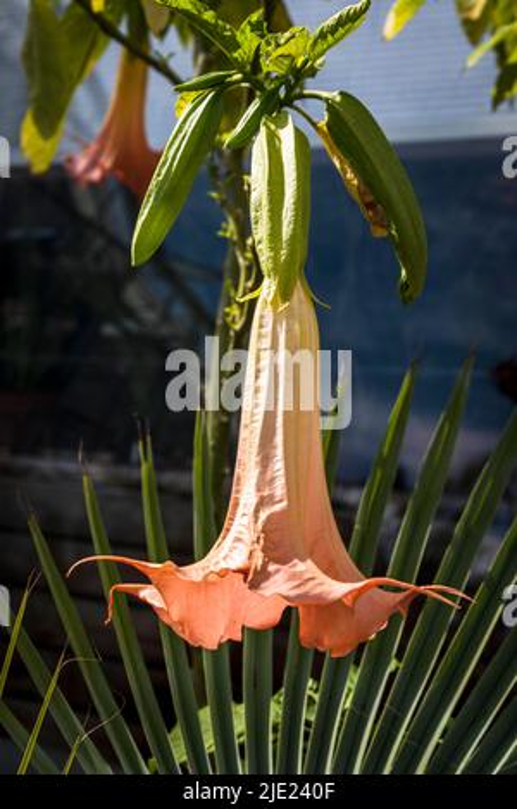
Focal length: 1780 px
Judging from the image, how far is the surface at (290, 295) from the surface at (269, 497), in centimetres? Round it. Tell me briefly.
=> Just about 10cm.
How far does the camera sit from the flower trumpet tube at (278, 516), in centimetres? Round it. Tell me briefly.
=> I'd estimate 87cm.
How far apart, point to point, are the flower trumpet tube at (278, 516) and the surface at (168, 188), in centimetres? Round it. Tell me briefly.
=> Somewhere around 17cm.
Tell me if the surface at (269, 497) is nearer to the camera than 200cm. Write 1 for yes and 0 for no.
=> 1
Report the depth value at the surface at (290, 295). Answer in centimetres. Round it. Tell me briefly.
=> I'd say 89cm.
